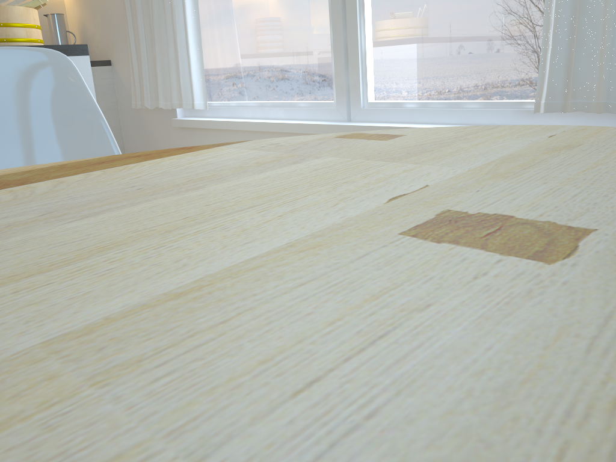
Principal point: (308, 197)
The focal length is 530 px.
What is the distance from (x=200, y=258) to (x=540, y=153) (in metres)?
0.38

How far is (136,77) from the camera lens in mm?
3519

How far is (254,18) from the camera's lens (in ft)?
9.52

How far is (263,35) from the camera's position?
288cm

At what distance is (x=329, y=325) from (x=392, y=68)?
229 centimetres

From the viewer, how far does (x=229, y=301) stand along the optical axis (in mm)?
241

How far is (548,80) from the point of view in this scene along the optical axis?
1.76 m

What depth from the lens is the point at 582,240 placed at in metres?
0.29

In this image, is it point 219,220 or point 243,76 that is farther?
point 243,76

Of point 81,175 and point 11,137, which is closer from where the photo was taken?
point 81,175

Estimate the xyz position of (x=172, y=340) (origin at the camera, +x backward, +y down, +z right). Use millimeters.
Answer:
(-209, 56, -53)

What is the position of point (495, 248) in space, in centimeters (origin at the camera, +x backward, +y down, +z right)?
(-28, 3, 10)

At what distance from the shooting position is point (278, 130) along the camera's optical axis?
109 inches

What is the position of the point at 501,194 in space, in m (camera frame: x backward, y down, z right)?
(-0.39, 0.00, 0.14)

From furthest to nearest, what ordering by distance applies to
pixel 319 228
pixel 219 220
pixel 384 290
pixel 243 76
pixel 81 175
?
pixel 243 76 > pixel 81 175 > pixel 219 220 > pixel 319 228 > pixel 384 290

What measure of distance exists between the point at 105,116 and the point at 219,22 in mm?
1299

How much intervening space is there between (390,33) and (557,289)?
2267 millimetres

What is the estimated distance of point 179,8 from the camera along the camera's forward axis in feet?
10.0

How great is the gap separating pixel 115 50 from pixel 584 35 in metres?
3.13

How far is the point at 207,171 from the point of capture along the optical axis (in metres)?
0.55

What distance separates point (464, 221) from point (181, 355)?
20 centimetres

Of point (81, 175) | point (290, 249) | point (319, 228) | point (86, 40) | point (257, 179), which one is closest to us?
point (290, 249)

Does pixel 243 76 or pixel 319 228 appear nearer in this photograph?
pixel 319 228
